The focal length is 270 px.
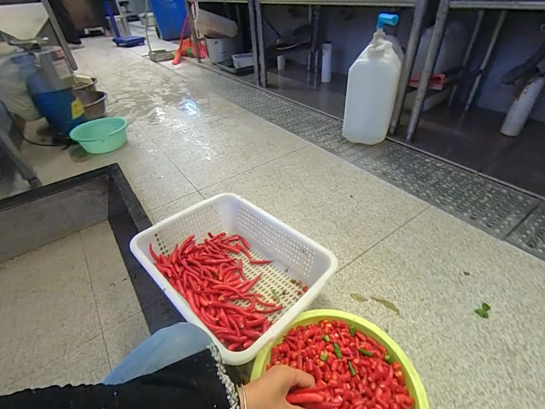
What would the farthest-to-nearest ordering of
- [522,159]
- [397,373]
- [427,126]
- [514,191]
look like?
[427,126], [522,159], [514,191], [397,373]

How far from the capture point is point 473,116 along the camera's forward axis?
1.334 meters

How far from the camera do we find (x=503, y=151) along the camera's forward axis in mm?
1220

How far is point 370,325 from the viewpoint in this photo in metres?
0.523

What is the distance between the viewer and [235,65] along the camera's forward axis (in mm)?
2276

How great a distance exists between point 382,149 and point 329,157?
236 millimetres

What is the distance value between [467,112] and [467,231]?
87.4 centimetres

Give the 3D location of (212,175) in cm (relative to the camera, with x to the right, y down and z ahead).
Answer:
(-24.5, -11.7, 111.1)

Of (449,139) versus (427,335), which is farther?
(449,139)

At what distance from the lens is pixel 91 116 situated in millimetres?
1439

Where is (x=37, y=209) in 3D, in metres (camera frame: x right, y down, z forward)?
(-0.957, 0.022, 1.109)

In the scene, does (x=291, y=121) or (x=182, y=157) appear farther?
(x=291, y=121)

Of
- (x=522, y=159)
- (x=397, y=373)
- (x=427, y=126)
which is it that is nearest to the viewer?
(x=397, y=373)

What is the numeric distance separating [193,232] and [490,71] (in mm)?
1473

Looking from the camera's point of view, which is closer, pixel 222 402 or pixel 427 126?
pixel 222 402

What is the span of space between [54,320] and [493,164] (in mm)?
1833

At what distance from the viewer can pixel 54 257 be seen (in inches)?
43.32

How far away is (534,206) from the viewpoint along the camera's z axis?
2.817 feet

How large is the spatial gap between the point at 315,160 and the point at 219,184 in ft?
1.343

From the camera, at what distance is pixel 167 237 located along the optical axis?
0.727 metres

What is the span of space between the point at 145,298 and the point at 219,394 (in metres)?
0.733

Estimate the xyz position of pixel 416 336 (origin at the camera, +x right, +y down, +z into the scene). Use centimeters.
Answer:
(31.2, 28.6, 59.0)

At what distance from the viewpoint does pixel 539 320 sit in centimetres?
59.6
